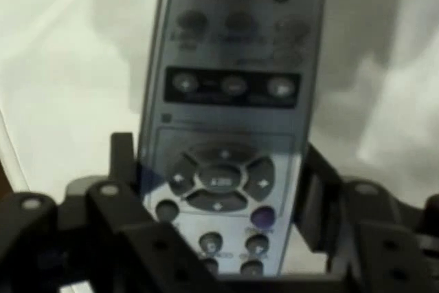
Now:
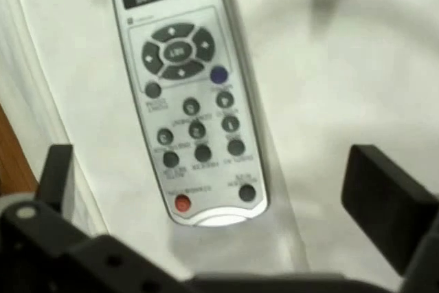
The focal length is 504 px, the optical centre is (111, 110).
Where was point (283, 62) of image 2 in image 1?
hidden
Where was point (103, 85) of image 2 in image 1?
hidden
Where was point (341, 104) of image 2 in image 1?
hidden
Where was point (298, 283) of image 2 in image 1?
on the gripper
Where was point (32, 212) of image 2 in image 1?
on the gripper
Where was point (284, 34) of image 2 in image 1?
hidden
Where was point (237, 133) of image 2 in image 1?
hidden
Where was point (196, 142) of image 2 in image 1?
hidden
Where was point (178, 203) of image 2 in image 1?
out of view
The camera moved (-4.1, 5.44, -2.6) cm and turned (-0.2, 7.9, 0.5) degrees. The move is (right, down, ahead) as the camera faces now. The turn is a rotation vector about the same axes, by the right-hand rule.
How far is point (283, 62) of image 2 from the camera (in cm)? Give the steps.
Match in image 1: hidden, so can't triangulate
Depth by eye ≈ 21.8 cm
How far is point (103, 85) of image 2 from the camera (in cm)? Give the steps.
Match in image 1: hidden, so can't triangulate
Depth by eye ≈ 25.2 cm
